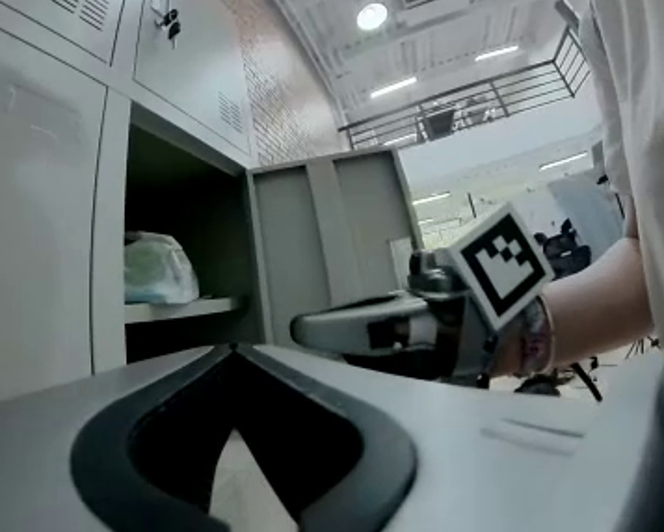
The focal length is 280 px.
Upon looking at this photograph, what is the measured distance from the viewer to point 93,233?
0.161 metres

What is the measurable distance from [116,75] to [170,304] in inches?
10.41

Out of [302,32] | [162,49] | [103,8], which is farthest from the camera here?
[302,32]

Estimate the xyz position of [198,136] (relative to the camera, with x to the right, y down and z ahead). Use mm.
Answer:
(-168, -170, 312)

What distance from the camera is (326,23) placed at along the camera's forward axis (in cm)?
370.4

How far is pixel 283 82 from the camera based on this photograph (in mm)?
2195

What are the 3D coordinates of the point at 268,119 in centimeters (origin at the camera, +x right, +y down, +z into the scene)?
(-37.8, -97.6, 168.9)

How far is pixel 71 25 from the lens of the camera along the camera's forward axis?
0.399 ft

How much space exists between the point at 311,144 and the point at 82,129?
269.3 centimetres

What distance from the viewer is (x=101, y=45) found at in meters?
0.158

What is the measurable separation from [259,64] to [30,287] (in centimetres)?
224.6

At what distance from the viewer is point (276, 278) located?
0.438 metres

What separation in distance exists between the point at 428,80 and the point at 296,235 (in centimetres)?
592.4

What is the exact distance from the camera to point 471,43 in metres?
4.459

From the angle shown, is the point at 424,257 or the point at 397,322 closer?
the point at 397,322

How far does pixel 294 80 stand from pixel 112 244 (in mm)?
3081

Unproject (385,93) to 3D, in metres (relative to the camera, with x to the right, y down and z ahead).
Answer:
(1.237, -3.253, 5.053)

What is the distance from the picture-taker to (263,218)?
0.445 metres

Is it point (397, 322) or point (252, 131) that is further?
point (252, 131)

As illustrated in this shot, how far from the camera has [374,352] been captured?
206 mm

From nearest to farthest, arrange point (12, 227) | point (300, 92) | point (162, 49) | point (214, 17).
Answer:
point (12, 227) → point (162, 49) → point (214, 17) → point (300, 92)

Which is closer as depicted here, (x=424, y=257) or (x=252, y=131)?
(x=424, y=257)

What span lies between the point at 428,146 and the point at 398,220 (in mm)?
4309
